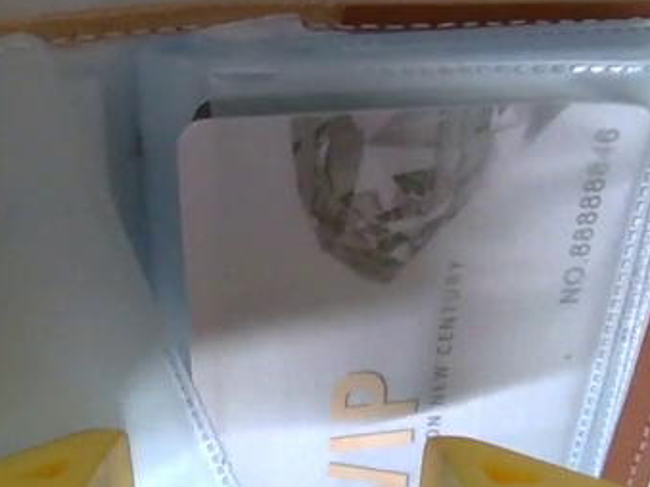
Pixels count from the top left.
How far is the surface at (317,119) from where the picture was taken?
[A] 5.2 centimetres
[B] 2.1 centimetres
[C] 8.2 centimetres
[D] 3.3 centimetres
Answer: [C] 8.2 centimetres
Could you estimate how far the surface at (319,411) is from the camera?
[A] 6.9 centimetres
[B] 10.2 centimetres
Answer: [B] 10.2 centimetres
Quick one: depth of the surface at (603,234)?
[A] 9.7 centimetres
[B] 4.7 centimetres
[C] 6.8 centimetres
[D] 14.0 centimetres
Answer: [A] 9.7 centimetres
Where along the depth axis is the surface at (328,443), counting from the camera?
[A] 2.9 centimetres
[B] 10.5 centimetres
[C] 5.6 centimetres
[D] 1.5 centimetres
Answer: [B] 10.5 centimetres
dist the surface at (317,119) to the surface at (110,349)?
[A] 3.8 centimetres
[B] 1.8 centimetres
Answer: [A] 3.8 centimetres
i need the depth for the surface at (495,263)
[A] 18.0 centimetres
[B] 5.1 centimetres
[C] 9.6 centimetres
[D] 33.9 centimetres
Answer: [C] 9.6 centimetres
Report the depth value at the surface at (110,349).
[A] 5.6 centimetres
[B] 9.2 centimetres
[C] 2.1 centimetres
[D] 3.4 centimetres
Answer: [B] 9.2 centimetres
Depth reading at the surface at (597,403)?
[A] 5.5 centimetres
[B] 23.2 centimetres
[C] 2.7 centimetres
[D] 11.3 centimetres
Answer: [D] 11.3 centimetres
